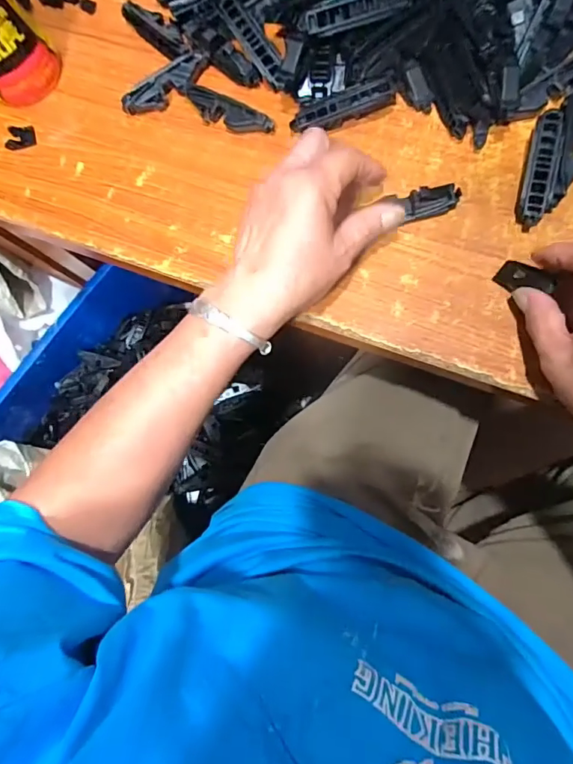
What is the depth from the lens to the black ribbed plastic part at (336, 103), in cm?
35.9
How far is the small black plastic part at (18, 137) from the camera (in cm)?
40.0
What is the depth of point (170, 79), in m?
0.38
